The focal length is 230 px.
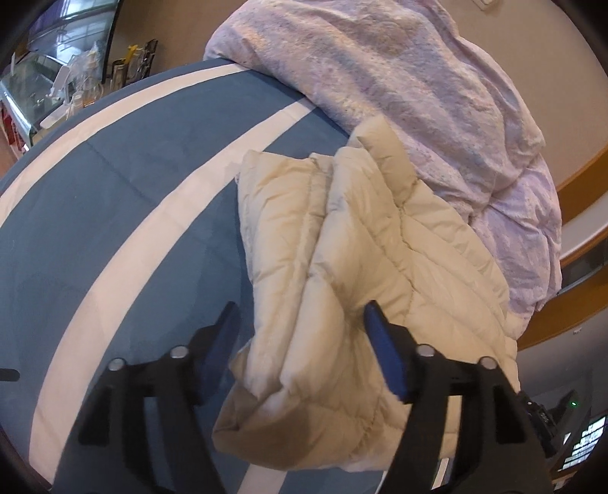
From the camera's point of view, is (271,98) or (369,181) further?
(271,98)

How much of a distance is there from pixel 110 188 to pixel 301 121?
252 millimetres

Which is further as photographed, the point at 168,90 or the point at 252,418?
the point at 168,90

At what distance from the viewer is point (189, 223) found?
14.4 centimetres

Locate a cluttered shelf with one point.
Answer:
(57, 87)

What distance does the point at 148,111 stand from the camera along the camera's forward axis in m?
0.16

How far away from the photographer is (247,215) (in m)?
0.14

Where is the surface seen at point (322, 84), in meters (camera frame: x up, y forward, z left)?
(0.247, 0.289, -0.029)

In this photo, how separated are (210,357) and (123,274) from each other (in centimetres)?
8.4

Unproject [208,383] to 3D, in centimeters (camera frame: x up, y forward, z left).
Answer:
(-4.7, 6.6, 3.3)

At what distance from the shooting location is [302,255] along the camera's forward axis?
12.1 cm

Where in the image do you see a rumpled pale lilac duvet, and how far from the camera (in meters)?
(418, 94), 0.286 meters

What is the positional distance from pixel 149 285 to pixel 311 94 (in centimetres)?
33.5

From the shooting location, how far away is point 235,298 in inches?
5.57

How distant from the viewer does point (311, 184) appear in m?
0.16

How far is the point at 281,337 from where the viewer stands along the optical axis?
0.10m

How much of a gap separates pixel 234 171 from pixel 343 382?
0.577 ft

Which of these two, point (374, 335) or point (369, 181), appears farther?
point (369, 181)

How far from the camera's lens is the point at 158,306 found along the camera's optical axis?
11.2 centimetres

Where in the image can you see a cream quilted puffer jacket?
(361,273)
